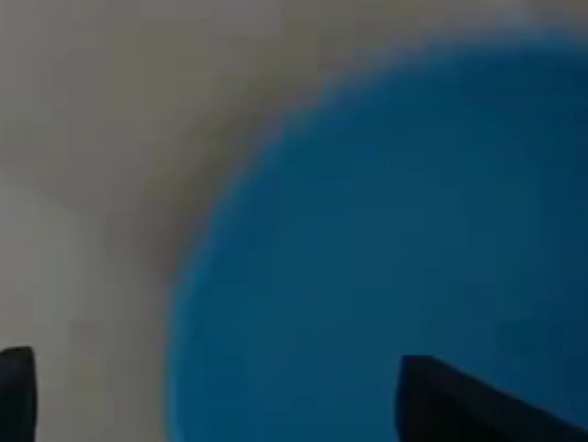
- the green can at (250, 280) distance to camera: can't see any green can
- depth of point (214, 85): 21.7cm
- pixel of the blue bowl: (473, 303)
